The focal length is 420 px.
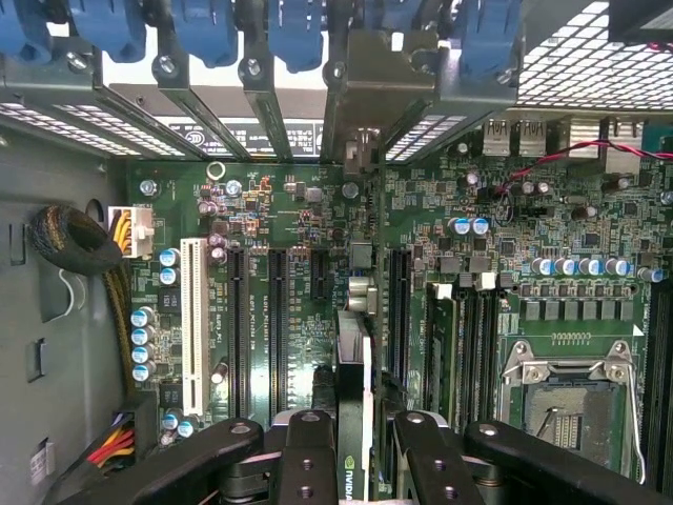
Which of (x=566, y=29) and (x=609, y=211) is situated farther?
(x=609, y=211)

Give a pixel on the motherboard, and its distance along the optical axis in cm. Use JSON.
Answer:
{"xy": [317, 225], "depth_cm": 21.0}

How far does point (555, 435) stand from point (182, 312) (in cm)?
20.8

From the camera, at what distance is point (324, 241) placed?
211 millimetres

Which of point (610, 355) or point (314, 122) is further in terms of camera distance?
point (610, 355)

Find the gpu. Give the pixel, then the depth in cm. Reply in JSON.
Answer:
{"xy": [353, 388], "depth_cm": 13.4}

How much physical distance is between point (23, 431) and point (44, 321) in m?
0.039

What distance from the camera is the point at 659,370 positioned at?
224mm

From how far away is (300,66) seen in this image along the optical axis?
0.310 feet

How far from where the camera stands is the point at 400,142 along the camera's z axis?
0.155m

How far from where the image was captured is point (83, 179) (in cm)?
17.8

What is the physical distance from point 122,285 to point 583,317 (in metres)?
0.234

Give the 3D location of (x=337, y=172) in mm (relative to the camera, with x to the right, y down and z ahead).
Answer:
(1, -43, 209)

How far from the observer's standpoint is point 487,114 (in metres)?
0.112

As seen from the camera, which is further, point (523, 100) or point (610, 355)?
point (610, 355)

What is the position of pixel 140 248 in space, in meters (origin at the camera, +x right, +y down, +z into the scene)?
(-0.090, -0.004, 0.189)

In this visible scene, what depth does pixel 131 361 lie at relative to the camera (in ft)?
0.678

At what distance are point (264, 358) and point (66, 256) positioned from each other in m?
0.104

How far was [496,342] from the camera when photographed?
217 millimetres
